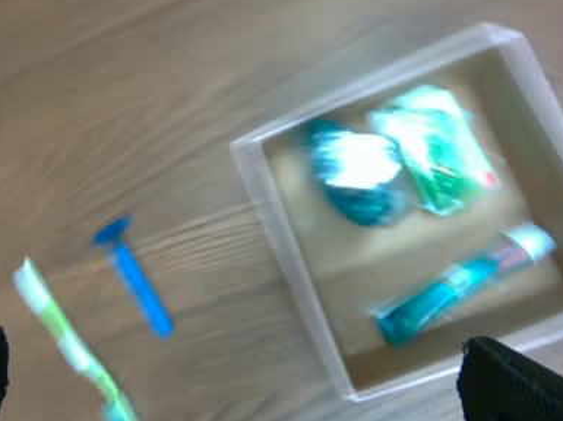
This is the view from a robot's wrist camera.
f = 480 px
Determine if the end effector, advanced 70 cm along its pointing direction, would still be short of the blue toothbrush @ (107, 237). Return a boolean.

false

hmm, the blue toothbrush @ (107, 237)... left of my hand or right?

left

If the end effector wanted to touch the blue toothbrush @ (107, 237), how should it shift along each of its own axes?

11.7 cm left, 17.1 cm down, 31.2 cm forward

